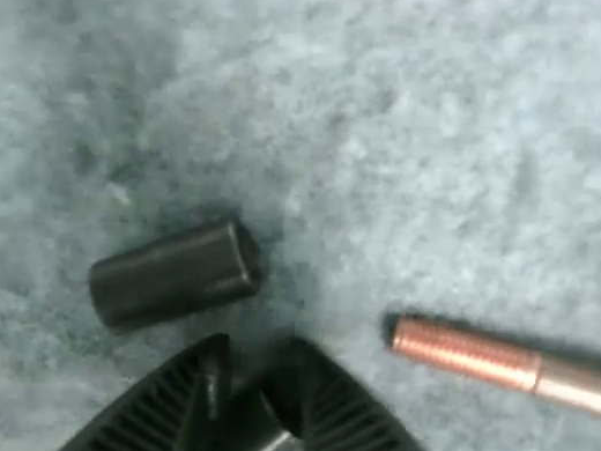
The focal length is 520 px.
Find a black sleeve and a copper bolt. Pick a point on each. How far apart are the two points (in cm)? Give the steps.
Black sleeve: at (175, 273), depth ≈ 12.7 cm
Copper bolt: at (502, 359), depth ≈ 12.4 cm
Offset in the image plane ≈ 8.1 cm
Depth offset = 12.7 - 12.4 = 0.3 cm
Total distance = √(offset in the image plane² + depth offset²) = √(8.1² + 0.3²) = 8.1 cm
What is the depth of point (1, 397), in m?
0.149
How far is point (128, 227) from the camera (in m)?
0.141
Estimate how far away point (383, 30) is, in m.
0.128
